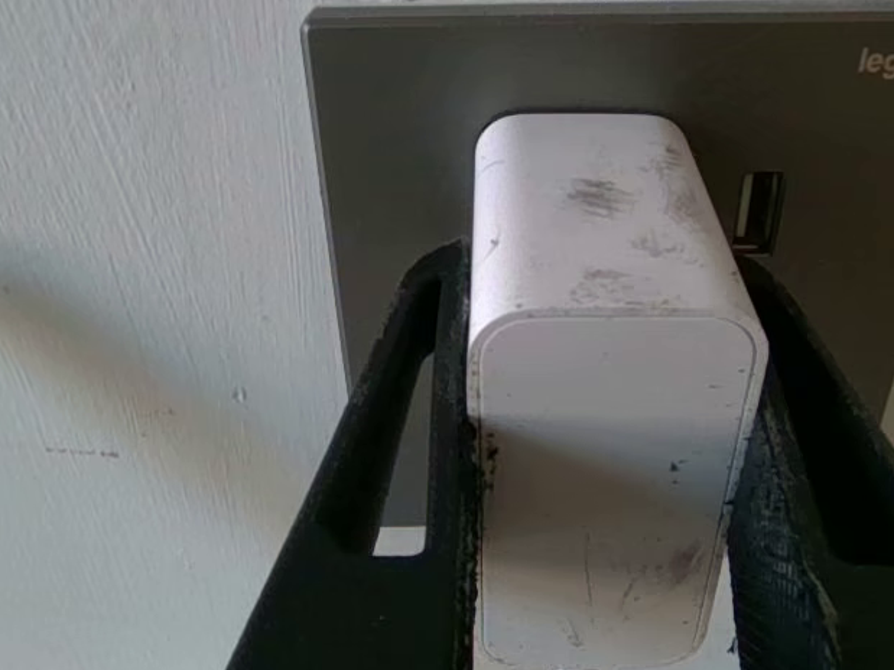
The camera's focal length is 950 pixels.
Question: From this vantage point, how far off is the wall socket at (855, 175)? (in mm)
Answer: Its depth is about 128mm.

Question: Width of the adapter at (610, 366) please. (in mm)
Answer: Best guess: 29mm.

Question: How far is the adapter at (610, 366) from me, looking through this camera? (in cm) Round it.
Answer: Its depth is about 9cm.

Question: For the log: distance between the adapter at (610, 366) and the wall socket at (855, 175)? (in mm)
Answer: roughly 56mm

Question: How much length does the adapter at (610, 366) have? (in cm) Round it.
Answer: I'd put the adapter at (610, 366) at 7cm.

